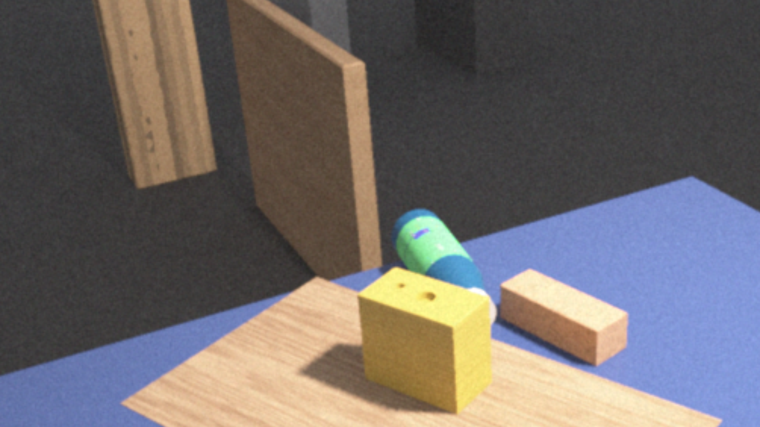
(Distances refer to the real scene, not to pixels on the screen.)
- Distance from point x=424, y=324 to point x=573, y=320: 12cm
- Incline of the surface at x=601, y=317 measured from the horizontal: 2°
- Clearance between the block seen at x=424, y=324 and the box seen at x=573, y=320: 6cm
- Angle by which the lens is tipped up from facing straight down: 64°
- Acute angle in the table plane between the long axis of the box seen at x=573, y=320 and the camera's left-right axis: 50°
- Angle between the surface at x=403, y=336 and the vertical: 0°
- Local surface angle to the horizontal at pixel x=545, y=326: 90°
